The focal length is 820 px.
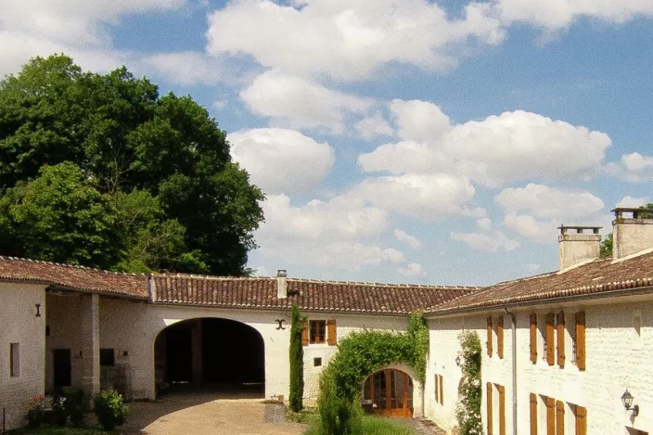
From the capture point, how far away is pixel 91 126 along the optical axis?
153ft

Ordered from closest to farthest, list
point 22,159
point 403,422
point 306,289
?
point 403,422
point 306,289
point 22,159

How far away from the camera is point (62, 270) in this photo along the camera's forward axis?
95.6ft

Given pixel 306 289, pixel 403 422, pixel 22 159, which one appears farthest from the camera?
pixel 22 159

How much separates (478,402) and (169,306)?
13619 mm

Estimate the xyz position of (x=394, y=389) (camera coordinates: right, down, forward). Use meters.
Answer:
(2.56, 6.54, 30.85)

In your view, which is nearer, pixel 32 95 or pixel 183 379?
pixel 183 379

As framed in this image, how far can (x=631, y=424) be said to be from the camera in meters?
11.8

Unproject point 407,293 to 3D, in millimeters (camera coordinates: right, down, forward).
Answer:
(3365, 3260, 34693)

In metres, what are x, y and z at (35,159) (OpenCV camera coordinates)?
(-15.73, -3.03, 44.34)

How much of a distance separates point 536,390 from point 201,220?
33670 millimetres

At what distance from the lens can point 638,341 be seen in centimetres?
1186

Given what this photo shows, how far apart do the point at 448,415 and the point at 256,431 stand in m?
6.08

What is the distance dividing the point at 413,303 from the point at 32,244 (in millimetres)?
16963

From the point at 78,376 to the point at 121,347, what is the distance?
113 inches

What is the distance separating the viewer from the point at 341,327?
3219 cm

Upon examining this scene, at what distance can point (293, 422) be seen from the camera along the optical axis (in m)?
27.4

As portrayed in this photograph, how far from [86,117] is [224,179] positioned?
8.63 m

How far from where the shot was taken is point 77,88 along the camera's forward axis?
47.0m

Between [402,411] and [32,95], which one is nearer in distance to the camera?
[402,411]

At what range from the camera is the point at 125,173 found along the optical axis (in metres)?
47.2

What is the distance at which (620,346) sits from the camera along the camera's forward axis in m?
12.5

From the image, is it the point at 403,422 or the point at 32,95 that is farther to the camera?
the point at 32,95
